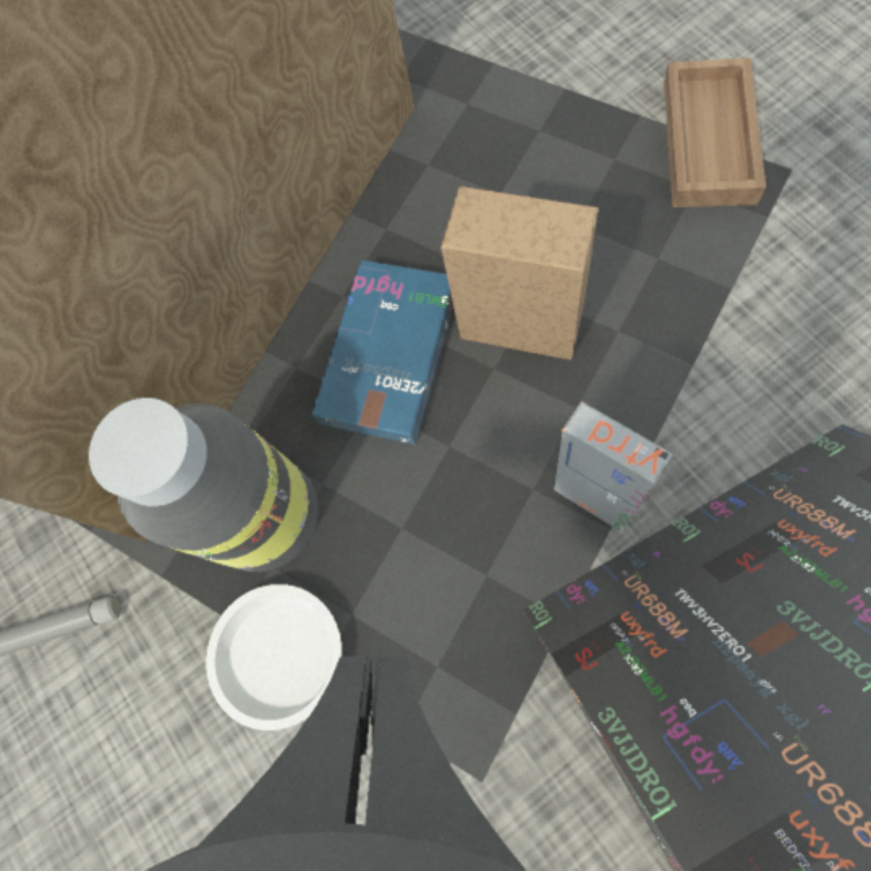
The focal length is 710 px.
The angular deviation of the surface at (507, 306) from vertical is 0°.
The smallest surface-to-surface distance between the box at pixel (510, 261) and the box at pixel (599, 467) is 0.05 m.
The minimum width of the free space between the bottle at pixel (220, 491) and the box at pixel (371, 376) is 0.02 m.
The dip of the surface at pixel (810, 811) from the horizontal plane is 49°.
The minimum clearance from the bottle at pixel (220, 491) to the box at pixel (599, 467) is 0.10 m.
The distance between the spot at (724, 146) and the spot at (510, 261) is 0.15 m.
